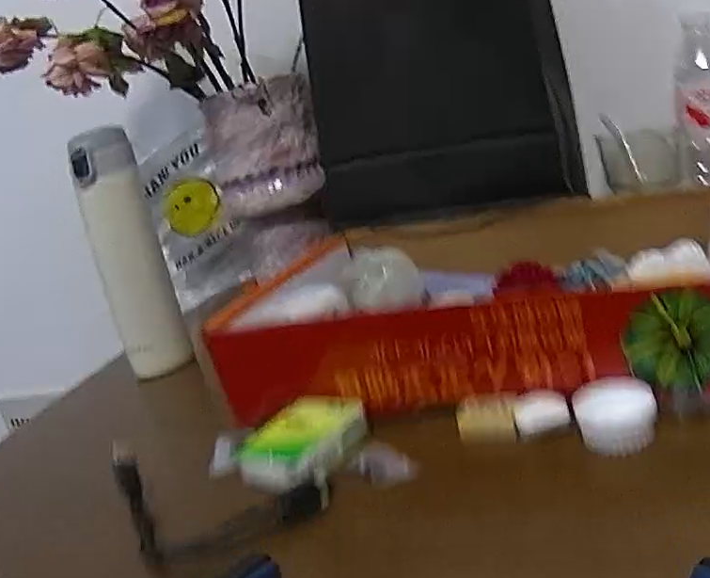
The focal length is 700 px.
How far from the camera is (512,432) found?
0.354 metres

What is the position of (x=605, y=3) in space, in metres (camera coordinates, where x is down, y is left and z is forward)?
(-0.308, -0.244, 0.657)

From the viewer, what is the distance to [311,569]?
291 millimetres

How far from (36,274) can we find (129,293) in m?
0.688

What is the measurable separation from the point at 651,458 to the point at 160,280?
468 mm

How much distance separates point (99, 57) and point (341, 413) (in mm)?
527

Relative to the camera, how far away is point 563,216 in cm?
54.8

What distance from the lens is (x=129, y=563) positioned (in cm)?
33.8

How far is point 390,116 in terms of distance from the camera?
692 mm

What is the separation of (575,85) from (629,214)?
0.239 meters

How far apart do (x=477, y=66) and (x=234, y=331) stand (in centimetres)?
36.2

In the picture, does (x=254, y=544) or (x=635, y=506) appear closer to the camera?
(x=635, y=506)

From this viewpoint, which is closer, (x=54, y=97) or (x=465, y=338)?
(x=465, y=338)

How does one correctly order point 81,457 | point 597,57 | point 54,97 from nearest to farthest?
point 81,457 < point 597,57 < point 54,97

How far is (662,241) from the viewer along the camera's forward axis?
519 millimetres

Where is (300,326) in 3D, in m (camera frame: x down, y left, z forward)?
(0.021, 0.032, 0.409)

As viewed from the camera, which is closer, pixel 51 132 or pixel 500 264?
pixel 500 264

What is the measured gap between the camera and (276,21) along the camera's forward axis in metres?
0.824

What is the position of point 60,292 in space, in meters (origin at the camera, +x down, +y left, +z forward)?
(-0.010, 0.526, 1.172)

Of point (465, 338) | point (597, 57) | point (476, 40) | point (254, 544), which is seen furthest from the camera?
point (597, 57)

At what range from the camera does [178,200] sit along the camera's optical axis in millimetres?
870

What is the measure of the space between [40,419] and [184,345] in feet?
0.536

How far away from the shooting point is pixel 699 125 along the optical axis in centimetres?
60.8
